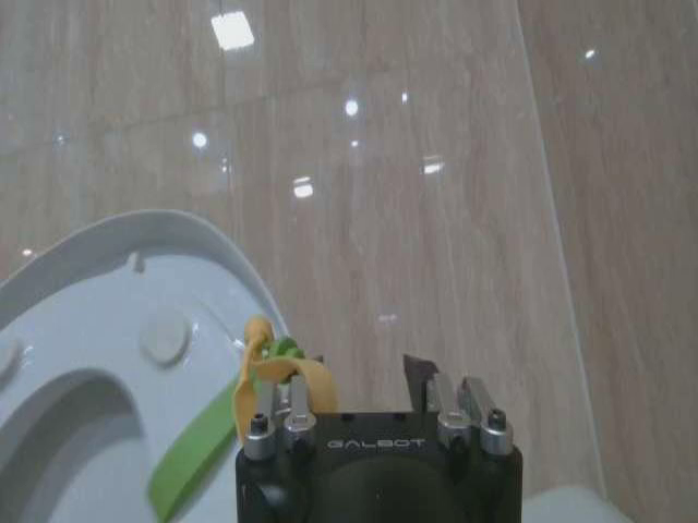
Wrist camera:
I'd like to know the distance between the surface at 608,142 and the surface at 478,113.
A. 37.4 cm B. 18.0 cm
=> B.
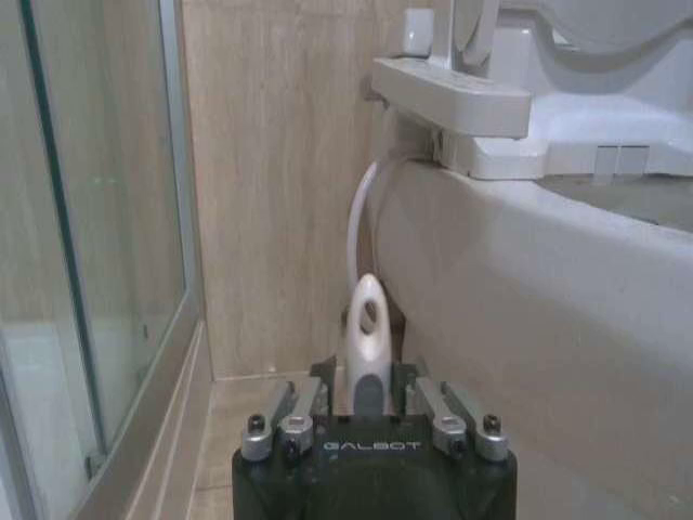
I'd like to know the distance between the surface at 302,282 and the surface at 212,92.
A. 61.1 cm B. 32.0 cm
=> B.
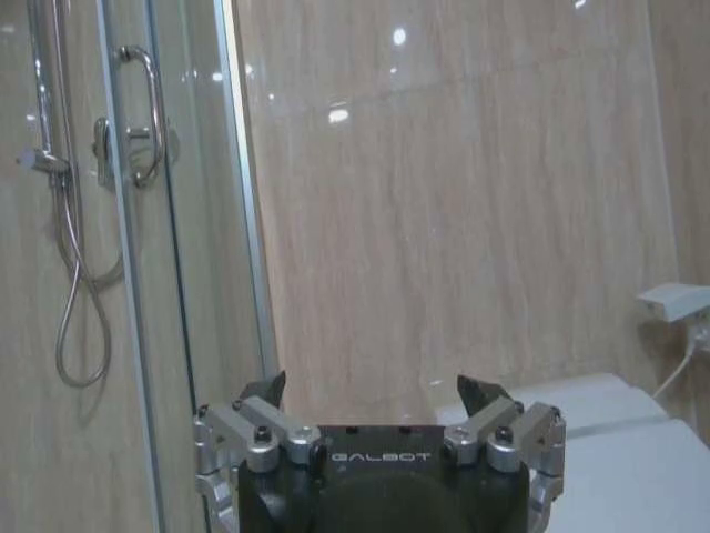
I'd like to know the distance between the surface at 641,412 and the surface at 350,79.
A. 52.3 cm B. 32.7 cm C. 83.7 cm
=> C.
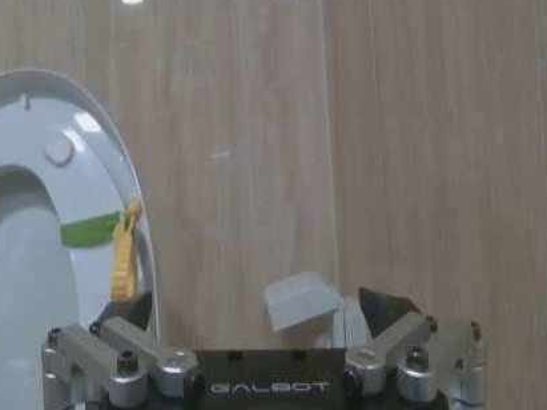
I'd like to know the distance between the surface at 340,285 and the surface at 36,222.
A. 214.2 cm B. 134.3 cm C. 84.2 cm D. 52.8 cm
=> D.
